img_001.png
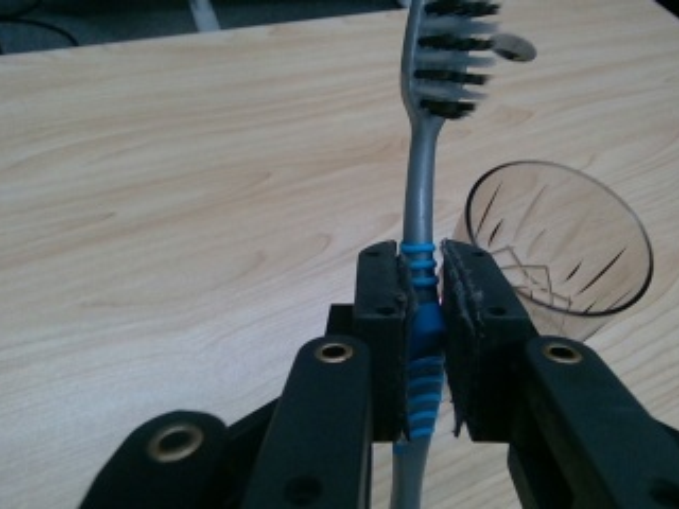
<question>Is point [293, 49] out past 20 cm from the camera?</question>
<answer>yes</answer>
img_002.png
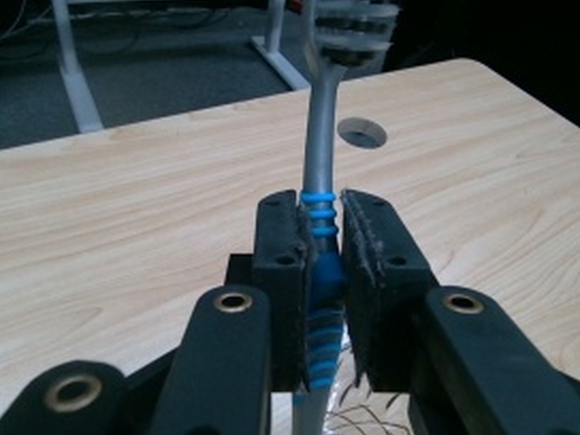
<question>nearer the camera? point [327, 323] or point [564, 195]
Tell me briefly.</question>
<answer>Depth-wise, of point [327, 323] and point [564, 195], the nearer is point [327, 323].</answer>
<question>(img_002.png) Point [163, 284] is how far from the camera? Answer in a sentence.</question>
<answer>The distance from the camera to point [163, 284] comes out to 30.1 cm.</answer>
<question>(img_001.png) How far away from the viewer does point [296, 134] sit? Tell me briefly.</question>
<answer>The image puts point [296, 134] at a depth of 34.2 cm.</answer>
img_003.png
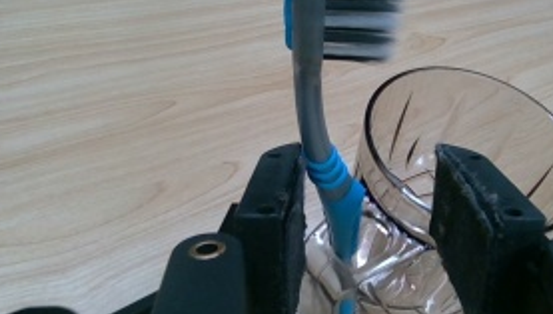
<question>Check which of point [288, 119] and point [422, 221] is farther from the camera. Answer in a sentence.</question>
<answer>Comparing how far point [288, 119] and point [422, 221] are from the camera, the farther is point [288, 119].</answer>
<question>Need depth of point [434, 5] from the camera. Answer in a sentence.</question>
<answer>Relative to the camera, point [434, 5] sits at a depth of 39.4 cm.</answer>
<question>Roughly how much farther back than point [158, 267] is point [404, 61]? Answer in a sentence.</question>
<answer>Along the optical axis, point [404, 61] is offset behind point [158, 267] by 12.0 cm.</answer>
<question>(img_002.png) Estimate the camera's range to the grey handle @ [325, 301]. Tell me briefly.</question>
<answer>The grey handle @ [325, 301] is at a depth of 9.7 cm.</answer>
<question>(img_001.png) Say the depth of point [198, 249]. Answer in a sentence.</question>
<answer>From where the picture was taken, point [198, 249] is about 27.9 cm away.</answer>
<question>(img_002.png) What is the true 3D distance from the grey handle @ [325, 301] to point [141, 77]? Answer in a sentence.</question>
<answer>The direct distance between the grey handle @ [325, 301] and point [141, 77] works out to 168.7 cm.</answer>
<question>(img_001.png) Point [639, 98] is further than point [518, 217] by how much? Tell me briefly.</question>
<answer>Depth-wise, point [639, 98] exceeds point [518, 217] by 18.7 cm.</answer>
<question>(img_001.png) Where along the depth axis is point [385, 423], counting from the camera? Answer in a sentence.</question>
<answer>Relative to the camera, point [385, 423] sits at a depth of 8.0 cm.</answer>
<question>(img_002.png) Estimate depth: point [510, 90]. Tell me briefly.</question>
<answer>Point [510, 90] is at a depth of 55.8 cm.</answer>
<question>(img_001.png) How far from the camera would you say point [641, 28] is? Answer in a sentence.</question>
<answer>From the look of it, point [641, 28] is 48.7 cm from the camera.</answer>
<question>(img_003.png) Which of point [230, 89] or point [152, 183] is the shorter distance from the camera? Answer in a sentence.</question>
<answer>Between point [230, 89] and point [152, 183], the lens is nearest to point [152, 183].</answer>
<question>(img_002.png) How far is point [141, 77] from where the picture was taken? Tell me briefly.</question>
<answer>Looking through the camera, point [141, 77] is about 161.2 cm away.</answer>
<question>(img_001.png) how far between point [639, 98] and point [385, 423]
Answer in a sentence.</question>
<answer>The real-world distance between point [639, 98] and point [385, 423] is approximately 46.4 cm.</answer>
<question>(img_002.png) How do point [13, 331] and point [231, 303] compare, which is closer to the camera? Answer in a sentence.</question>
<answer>Measured from the camera, the closer of point [13, 331] and point [231, 303] is point [231, 303].</answer>
